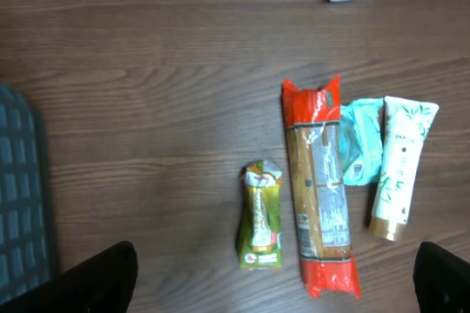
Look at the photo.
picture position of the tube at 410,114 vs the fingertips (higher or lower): higher
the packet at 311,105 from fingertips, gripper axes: right by 0.052 m, down by 0.029 m, forward by 0.290 m
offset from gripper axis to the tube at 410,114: right by 0.205 m, down by 0.053 m
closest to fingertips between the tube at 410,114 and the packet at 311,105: the packet
